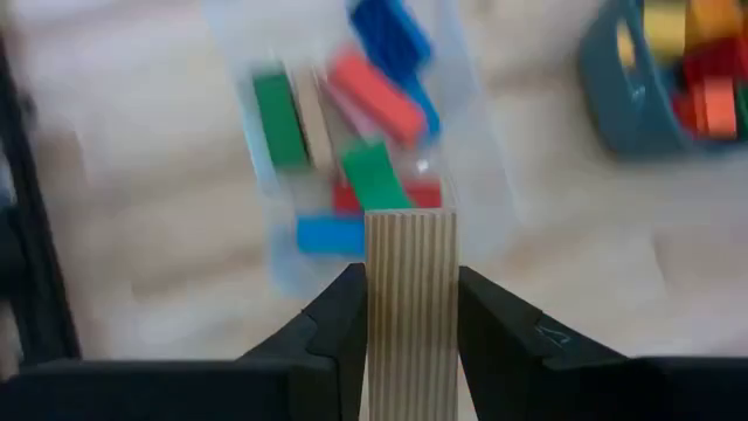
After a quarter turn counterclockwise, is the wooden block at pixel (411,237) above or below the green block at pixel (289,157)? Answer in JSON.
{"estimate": "above"}

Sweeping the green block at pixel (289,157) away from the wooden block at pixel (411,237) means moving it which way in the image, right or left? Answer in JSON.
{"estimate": "left"}

